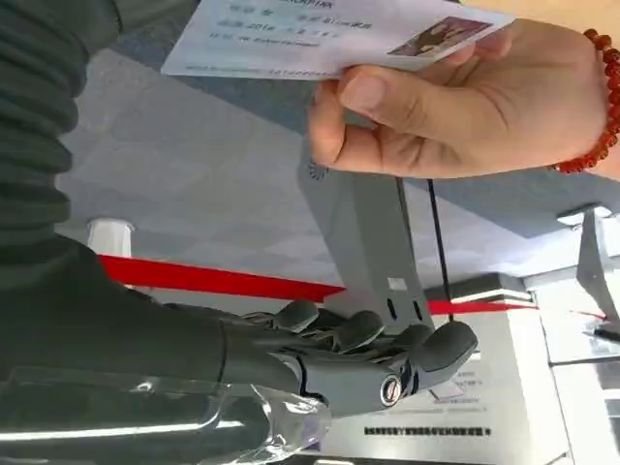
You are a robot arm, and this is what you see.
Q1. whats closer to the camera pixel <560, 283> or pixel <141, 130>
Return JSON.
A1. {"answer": "pixel <141, 130>"}

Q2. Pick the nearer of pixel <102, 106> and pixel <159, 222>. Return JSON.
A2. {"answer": "pixel <102, 106>"}

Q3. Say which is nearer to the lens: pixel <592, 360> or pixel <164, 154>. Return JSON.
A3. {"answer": "pixel <164, 154>"}

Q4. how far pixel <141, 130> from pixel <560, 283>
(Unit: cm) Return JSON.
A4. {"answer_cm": 501}

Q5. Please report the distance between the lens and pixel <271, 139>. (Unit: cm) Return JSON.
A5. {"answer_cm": 188}

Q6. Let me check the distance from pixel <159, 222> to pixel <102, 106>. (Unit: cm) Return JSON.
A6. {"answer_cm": 112}

